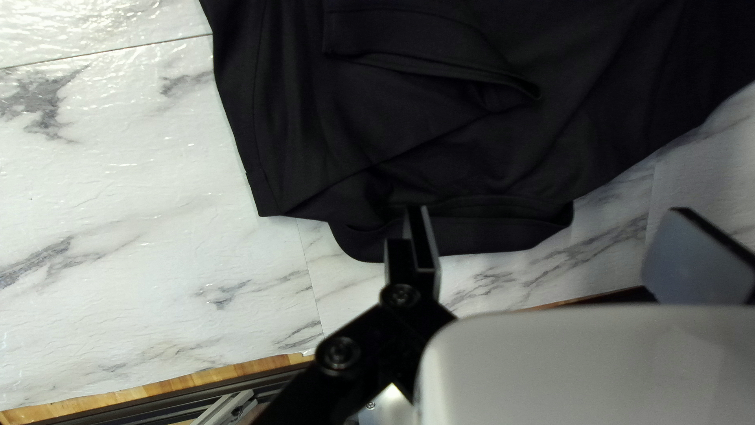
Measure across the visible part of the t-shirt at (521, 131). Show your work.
True size: about 35.1 cm
Opposite edges: (232, 131), (687, 131)
Apparent size = 687 - 232 = 455 px
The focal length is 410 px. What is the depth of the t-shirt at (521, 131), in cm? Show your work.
Depth = focal length * true size / apparent size = 410 * 35.1 / 455 = 31.6 cm
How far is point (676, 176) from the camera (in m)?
0.362
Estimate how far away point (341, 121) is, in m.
0.286
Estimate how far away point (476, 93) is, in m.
0.296
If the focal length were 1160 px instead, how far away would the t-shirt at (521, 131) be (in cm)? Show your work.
Depth = focal length * true size / apparent size = 1160 * 35.1 / 455 = 89.5 cm
